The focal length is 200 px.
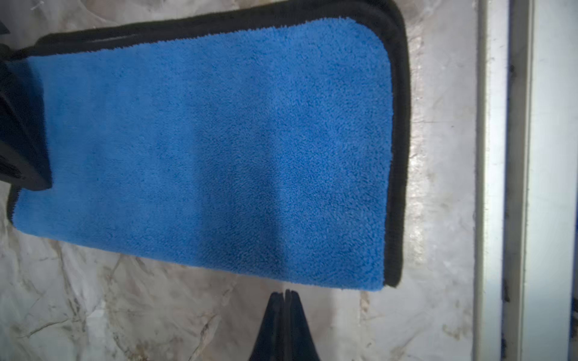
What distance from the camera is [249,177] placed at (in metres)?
0.125

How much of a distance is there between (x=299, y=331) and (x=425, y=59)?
136 mm

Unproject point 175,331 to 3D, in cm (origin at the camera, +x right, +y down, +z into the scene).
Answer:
(-8.7, 10.7, 15.9)

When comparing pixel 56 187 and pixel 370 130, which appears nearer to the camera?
pixel 370 130

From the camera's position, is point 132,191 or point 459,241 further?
point 132,191

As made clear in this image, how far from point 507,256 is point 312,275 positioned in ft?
0.344

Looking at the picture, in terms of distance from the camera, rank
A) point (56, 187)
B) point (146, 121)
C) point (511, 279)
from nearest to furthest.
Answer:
point (511, 279), point (146, 121), point (56, 187)

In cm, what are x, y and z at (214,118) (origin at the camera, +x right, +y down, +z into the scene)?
(-4.5, -4.0, 12.7)

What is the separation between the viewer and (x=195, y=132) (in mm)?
130

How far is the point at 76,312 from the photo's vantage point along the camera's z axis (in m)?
0.181

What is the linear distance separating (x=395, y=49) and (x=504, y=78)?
2.21 inches

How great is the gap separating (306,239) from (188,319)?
0.376ft

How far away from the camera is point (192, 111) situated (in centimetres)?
13.0

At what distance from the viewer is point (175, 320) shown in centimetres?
15.8

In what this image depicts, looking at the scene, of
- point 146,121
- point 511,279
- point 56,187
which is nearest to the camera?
point 511,279

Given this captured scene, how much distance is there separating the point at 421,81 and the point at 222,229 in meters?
0.142

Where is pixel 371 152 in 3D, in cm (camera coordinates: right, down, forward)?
(4.6, -1.7, 11.0)

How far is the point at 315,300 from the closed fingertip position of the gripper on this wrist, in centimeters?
4.6

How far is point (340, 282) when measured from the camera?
0.119 metres

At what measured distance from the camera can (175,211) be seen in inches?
5.48

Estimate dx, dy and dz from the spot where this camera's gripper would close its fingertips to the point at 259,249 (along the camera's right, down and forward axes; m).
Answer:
(-0.017, -0.013, 0.033)

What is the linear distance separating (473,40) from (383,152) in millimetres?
69

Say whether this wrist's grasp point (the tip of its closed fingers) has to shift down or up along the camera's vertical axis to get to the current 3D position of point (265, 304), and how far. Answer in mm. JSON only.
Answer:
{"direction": "down", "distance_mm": 26}

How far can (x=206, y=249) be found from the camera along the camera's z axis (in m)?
0.138

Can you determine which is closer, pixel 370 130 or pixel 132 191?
pixel 370 130

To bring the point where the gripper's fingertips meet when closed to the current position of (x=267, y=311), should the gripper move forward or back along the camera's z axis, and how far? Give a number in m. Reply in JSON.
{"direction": "back", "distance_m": 0.017}

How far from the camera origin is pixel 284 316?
0.246 ft
